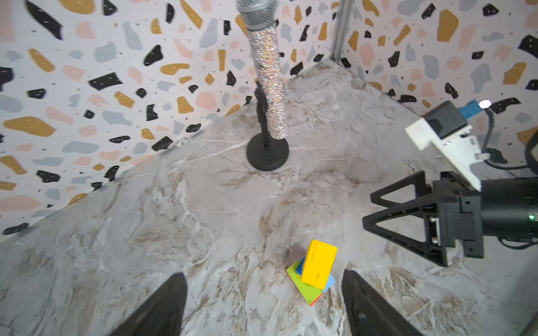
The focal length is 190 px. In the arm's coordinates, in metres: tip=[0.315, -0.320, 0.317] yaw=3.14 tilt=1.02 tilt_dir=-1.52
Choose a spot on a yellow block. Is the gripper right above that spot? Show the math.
Yellow block: at (322, 252)
Spot straight below the gripper: (279, 298)
Error right in the picture ≈ 0.058 m
Error up in the picture ≈ 0.042 m
Picture right, in the arm's axes = (cos(yaw), sin(yaw)) = (cos(3.14), sin(3.14)) = (-1.000, 0.002)
Picture up, in the arm's axes = (-sin(yaw), cos(yaw)) = (-0.002, -1.000)
Move = error right · picture right + error up · picture up = 0.058 · (-1.000, 0.002) + 0.042 · (-0.002, -1.000) = (-0.058, -0.042) m
Target = tip + move = (0.315, -0.320) + (-0.058, -0.042) = (0.257, -0.362) m
Length of the move = √((-0.058)² + (-0.042)²) = 0.072 m
Lined up (within 0.02 m)? 0.072 ≥ 0.02, so no
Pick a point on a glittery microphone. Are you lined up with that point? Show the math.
Glittery microphone: at (256, 11)
Spot straight below the gripper: (279, 298)
Error right in the picture ≈ -0.006 m
Error up in the picture ≈ 0.271 m
Picture right, in the arm's axes = (cos(yaw), sin(yaw)) = (cos(3.14), sin(3.14)) = (-1.000, 0.002)
Picture up, in the arm's axes = (-sin(yaw), cos(yaw)) = (-0.002, -1.000)
Move = error right · picture right + error up · picture up = -0.006 · (-1.000, 0.002) + 0.271 · (-0.002, -1.000) = (0.005, -0.271) m
Target = tip + move = (0.315, -0.320) + (0.005, -0.271) = (0.320, -0.591) m
Length of the move = √(0.005² + (-0.271)²) = 0.271 m
Lined up (within 0.02 m)? 0.271 ≥ 0.02, so no
